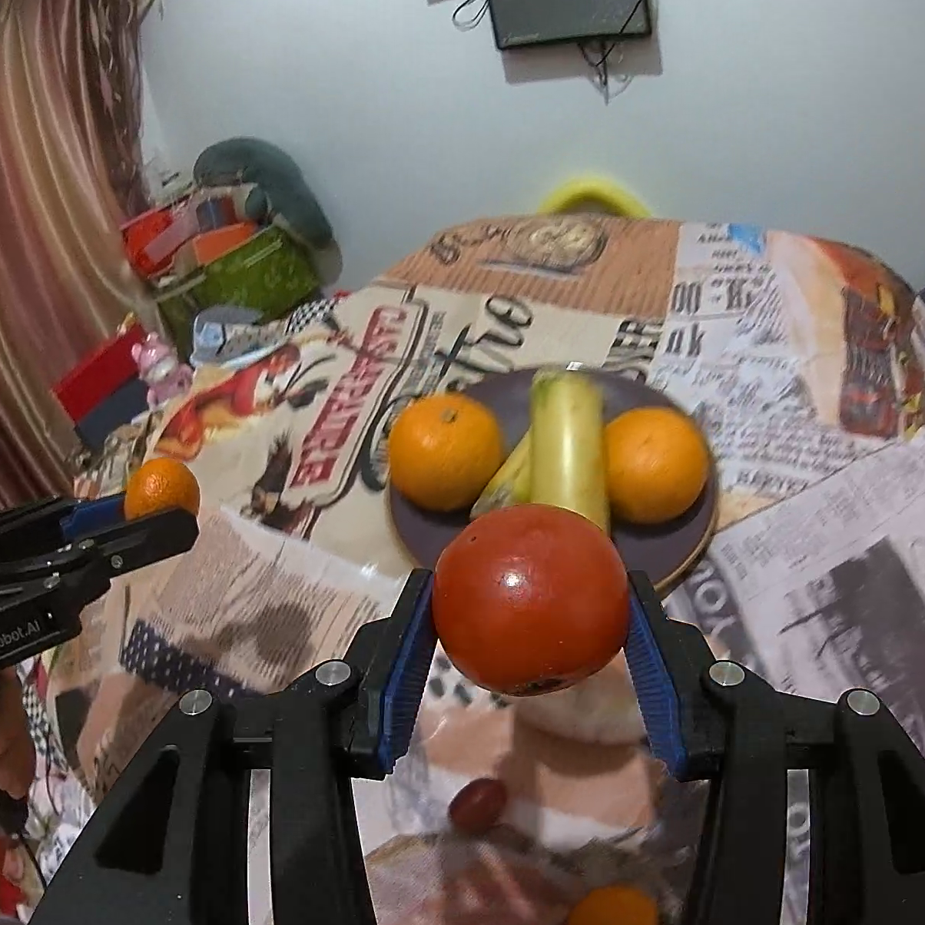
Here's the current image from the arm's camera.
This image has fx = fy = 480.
Which object, the orange at (446,442) or the glossy red tomato, has more distance to the camera?
Answer:
the orange
What's the actual width across the orange at (446,442)?
Answer:
About 0.061 metres across.
Would you mind estimating how wide the glossy red tomato is?
Answer:
Looks like 0.045 metres.
Give an estimate of the distance between the dark round plate at (664,550) and the glossy red tomato at (532,588).
Answer:
I'd say 0.157 metres.
